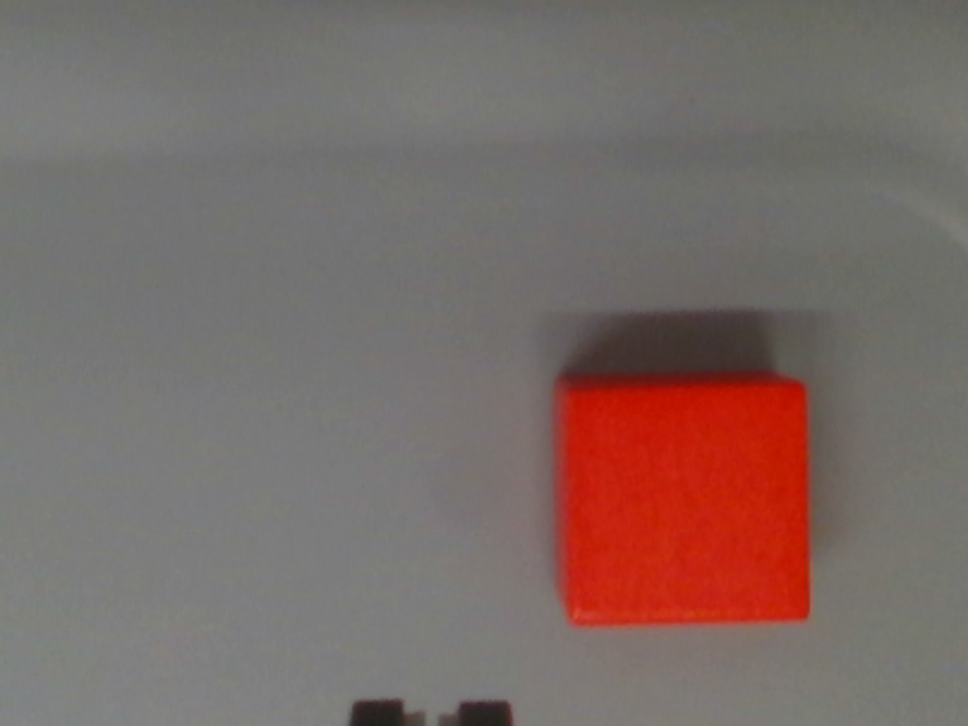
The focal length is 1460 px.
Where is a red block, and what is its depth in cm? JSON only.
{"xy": [684, 468], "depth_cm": 26.9}
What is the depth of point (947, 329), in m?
0.29
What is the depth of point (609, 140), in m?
0.29
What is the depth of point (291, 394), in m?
0.29
